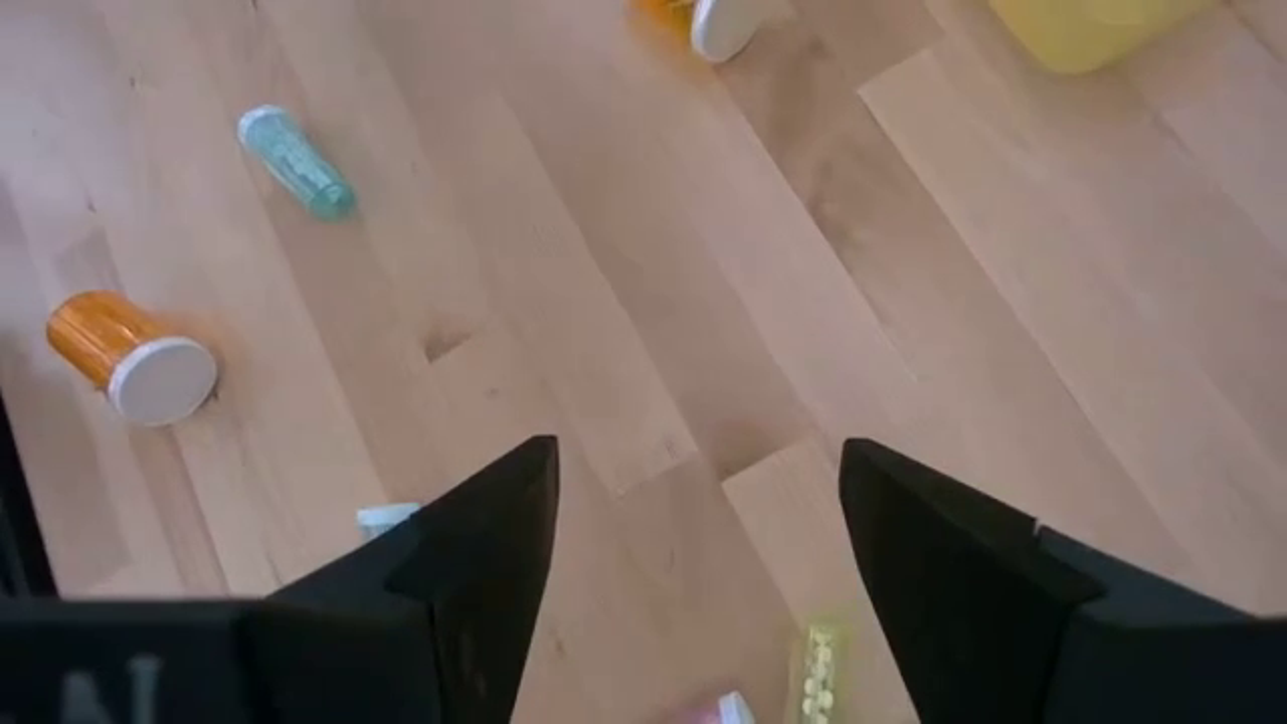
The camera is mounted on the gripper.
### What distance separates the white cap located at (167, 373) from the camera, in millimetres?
It's roughly 309 millimetres from the lens.

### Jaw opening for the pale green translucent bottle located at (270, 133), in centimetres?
Probably around 2.5 centimetres.

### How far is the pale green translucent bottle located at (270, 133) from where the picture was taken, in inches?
Looks like 13.0 inches.

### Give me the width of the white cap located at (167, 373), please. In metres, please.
0.046 metres, roughly.

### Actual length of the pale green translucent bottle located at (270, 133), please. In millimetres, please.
70 millimetres, roughly.

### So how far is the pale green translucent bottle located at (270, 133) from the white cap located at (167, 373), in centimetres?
Estimated: 12.9 centimetres.

